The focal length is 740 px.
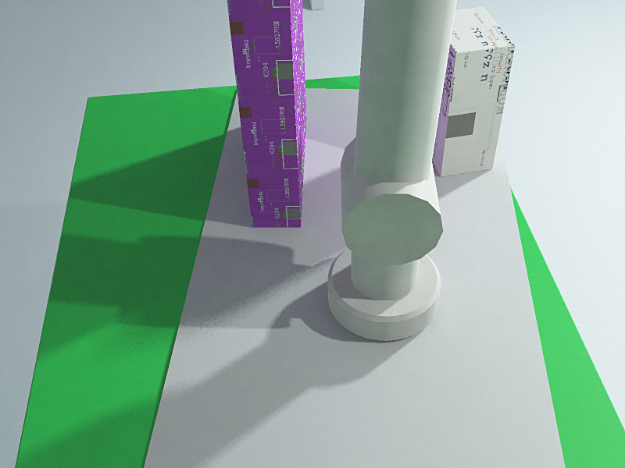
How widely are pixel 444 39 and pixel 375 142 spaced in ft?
0.316

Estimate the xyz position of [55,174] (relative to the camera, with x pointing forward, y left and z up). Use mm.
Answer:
(2028, 703, 163)

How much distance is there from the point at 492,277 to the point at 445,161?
167 mm

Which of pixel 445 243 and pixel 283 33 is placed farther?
pixel 445 243

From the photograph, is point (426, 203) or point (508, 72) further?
point (508, 72)

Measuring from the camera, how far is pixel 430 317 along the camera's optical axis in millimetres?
707

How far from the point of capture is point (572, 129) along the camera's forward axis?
6.951ft

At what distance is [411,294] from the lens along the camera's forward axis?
2.300ft

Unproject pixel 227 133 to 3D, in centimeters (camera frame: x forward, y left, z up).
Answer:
(95.3, 10.9, 12.9)

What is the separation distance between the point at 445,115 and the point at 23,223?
4.540 ft

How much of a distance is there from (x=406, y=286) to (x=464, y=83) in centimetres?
24.5

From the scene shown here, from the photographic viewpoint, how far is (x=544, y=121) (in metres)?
2.149

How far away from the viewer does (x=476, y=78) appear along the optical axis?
0.792m

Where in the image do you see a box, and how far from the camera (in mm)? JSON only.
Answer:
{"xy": [473, 93], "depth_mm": 805}

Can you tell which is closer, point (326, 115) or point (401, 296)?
point (401, 296)

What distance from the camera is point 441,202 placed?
33.34 inches

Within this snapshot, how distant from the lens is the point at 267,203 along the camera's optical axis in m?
0.799

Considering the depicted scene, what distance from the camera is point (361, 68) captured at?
0.558 meters
